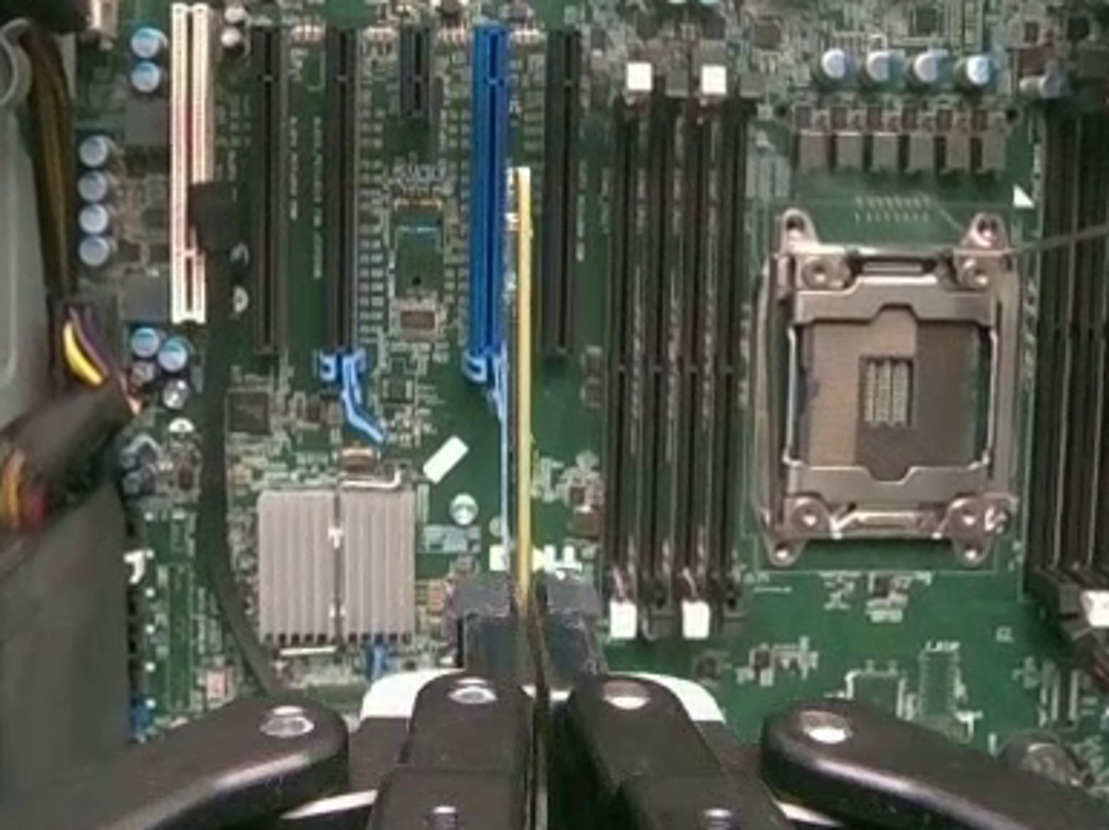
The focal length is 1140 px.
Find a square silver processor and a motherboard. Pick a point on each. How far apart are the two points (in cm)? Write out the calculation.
Square silver processor: pixel (891, 387), depth ≈ 32.6 cm
Motherboard: pixel (661, 272), depth ≈ 32.1 cm
Gap in the image plane ≈ 7.5 cm
Depth gap = 32.6 - 32.1 = 0.5 cm
Total distance = sqrt(gap in the image plane^2 + depth gap^2) = sqrt(7.5^2 + 0.5^2) = 7.5 cm
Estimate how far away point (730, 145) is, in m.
0.32
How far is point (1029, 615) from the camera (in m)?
0.33
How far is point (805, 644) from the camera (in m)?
0.33
